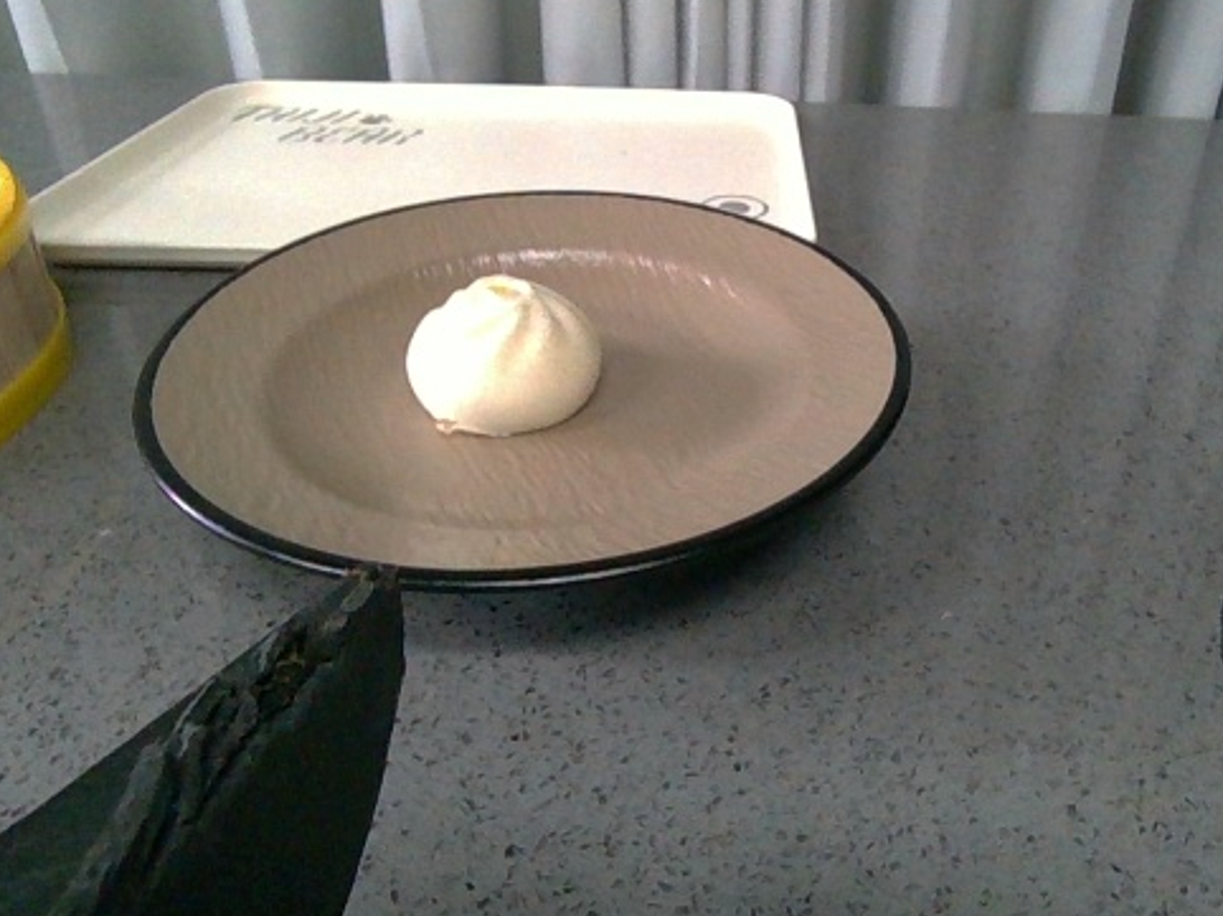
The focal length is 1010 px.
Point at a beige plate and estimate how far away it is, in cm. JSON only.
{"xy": [754, 376], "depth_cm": 32.4}
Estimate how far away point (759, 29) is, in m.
0.69
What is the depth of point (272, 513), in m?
0.23
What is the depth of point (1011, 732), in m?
0.24
